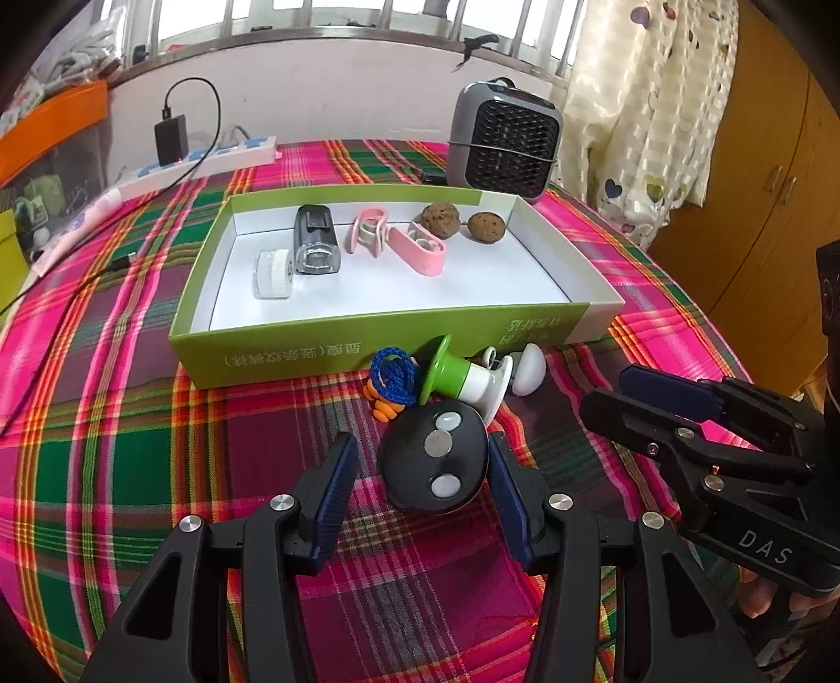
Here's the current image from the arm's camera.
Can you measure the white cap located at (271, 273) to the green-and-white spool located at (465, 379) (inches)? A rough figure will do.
Approx. 4 inches.
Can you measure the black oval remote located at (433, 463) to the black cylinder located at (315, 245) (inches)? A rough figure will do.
Approx. 5 inches.
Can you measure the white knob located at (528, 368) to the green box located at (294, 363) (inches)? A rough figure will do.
Approx. 4 inches.
